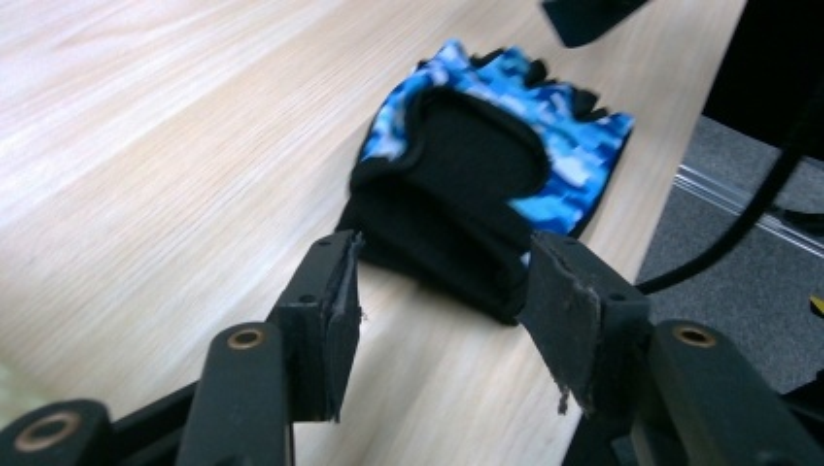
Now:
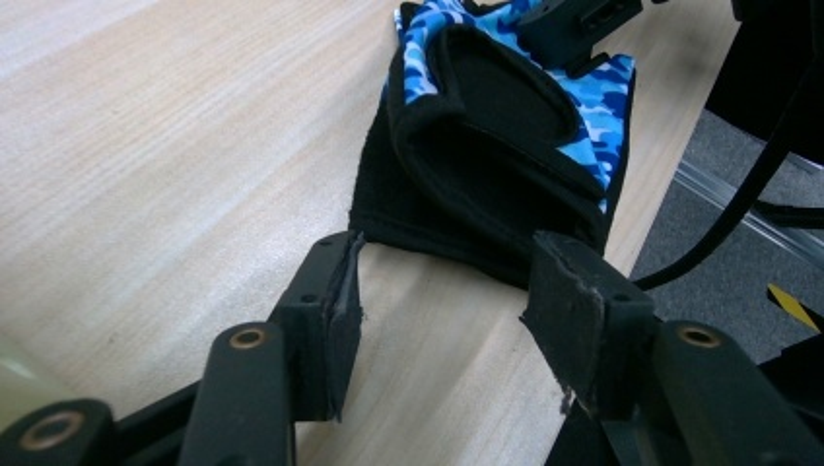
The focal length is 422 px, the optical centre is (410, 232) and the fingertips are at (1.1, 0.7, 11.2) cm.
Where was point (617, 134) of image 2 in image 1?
[597, 184]
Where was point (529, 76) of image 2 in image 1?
[509, 129]
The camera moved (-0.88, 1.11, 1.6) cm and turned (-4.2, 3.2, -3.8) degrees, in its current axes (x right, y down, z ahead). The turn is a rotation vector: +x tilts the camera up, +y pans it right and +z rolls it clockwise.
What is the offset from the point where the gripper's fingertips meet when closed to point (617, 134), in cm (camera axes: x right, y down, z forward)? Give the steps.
Same point in image 1: (597, 184)
Lens distortion: small
Corrected for the turn = (597, 184) rotated by (4.2, -3.2, 3.8) degrees = (575, 165)
Parallax in x = 575 - 617 = -42 px
Pixels from centre = 575 - 410 = 165 px
Depth = (focal length · move right - pixels from centre · move ahead) / parallax = (422 · (-0.88) - 165 · 1.6) / (-42) = (-371.36 - 264) / (-42) = -635.36 / (-42) = 15.1 cm
Right of the camera = (x - centre x) · depth / focal length = (617 - 410) · 15.1 / 422 = 7.4 cm
Down from the camera = (y - centre y) · depth / focal length = (134 - 232) · 15.1 / 422 = -3.5 cm
From the fingertips = (right, down, depth) - fingertips = (7.4, -3.5, 15.1) - (1.1, 0.7, 11.2) = (6.3, -4.2, 3.9) cm
Between the fingers? no
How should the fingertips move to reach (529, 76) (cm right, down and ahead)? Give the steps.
Same point in image 1: (509, 129)
Lens distortion: small
Corrected for the turn = (509, 129) rotated by (4.2, -3.2, 3.8) degrees = (494, 103)
Parallax in x = 494 - 529 = -35 px
Pixels from centre = 494 - 410 = 84 px
Depth = (focal length · move right - pixels from centre · move ahead) / parallax = (422 · (-0.88) - 84 · 1.6) / (-35) = (-371.36 - 134.4) / (-35) = -505.76 / (-35) = 14.5 cm
Right of the camera = (x - centre x) · depth / focal length = (529 - 410) · 14.5 / 422 = 4.1 cm
Down from the camera = (y - centre y) · depth / focal length = (76 - 232) · 14.5 / 422 = -5.4 cm
From the fingertips = (right, down, depth) - fingertips = (4.1, -5.4, 14.5) - (1.1, 0.7, 11.2) = (3.0, -6.1, 3.3) cm
Between the fingers? no
